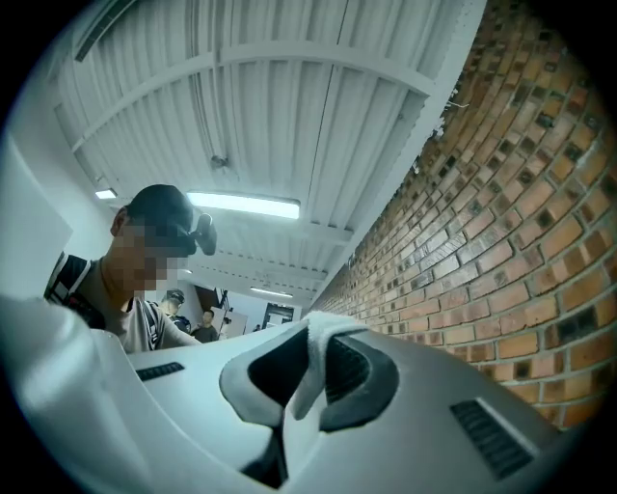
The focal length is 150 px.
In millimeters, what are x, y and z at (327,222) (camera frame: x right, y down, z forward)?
(205, -335, 1805)

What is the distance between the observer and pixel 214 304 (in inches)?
180.81

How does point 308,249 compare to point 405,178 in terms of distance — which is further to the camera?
point 308,249

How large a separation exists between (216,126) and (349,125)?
1140 millimetres

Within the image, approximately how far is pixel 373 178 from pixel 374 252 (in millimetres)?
724

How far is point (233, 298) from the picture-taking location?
15.001ft

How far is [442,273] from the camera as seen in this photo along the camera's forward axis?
0.43m

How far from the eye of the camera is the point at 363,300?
1.03 m

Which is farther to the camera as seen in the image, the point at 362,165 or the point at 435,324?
the point at 362,165

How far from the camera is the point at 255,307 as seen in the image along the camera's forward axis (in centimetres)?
446.7

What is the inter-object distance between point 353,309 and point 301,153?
141.8 cm

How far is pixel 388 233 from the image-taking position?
0.88 meters

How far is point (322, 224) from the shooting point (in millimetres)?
1842

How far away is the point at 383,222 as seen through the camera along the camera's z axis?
971 millimetres

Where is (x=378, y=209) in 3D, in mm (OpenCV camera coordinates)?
(528, -308, 1066)

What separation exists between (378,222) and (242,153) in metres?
1.35

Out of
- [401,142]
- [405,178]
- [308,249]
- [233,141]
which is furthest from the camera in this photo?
[308,249]
